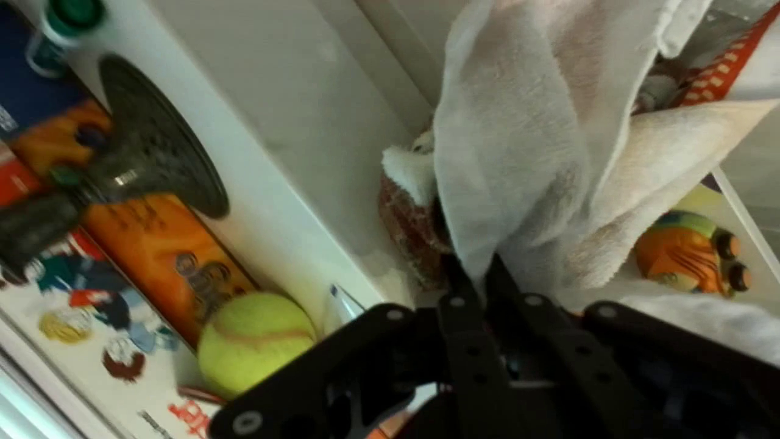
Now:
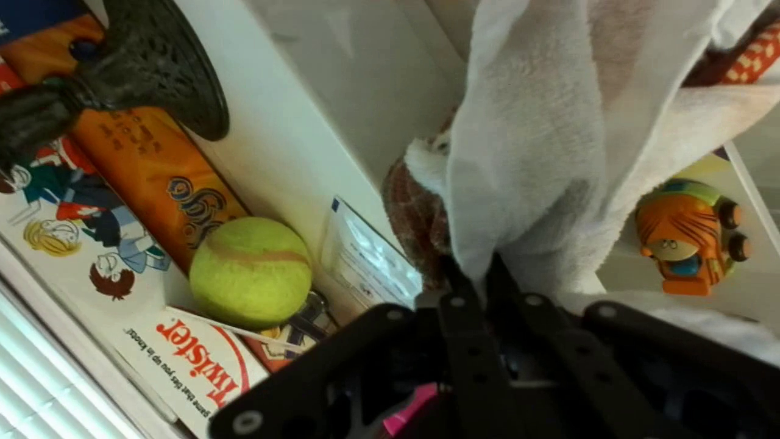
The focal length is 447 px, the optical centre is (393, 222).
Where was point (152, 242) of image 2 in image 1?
[161, 322]
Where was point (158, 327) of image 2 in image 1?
[170, 407]
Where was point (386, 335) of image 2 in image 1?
on the gripper
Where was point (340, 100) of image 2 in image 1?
[336, 199]
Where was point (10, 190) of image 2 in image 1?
[25, 282]
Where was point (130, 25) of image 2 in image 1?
[132, 126]
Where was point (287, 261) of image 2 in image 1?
[292, 339]
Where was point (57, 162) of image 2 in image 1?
[68, 251]
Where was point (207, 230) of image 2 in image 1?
[214, 303]
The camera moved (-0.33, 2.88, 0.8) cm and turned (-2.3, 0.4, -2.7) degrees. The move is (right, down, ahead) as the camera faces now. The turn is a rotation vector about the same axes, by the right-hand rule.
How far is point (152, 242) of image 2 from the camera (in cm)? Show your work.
In image 1: (161, 322)
Lens distortion: small
Without the rotation = (161, 322) rotated by (2.3, -0.4, 2.7) degrees = (155, 293)
Shift in y = 293 - 242 = 51 px
Pixels from centre = 293 - 222 = 71 px
Depth = (focal length * move down - pixels from centre * move ahead) / shift = (447 * 2.88 - 71 * 0.8) / 51 = (1287.36 - 56.8) / 51 = 1230.56 / 51 = 24.1 cm
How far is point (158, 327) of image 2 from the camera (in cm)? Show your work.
In image 1: (170, 407)
Lens distortion: small
Without the rotation = (170, 407) rotated by (2.3, -0.4, 2.7) degrees = (162, 376)
Shift in y = 376 - 327 = 49 px
Pixels from centre = 376 - 222 = 154 px
Depth = (focal length * move down - pixels from centre * move ahead) / shift = (447 * 2.88 - 154 * 0.8) / 49 = (1287.36 - 123.2) / 49 = 1164.16 / 49 = 23.8 cm
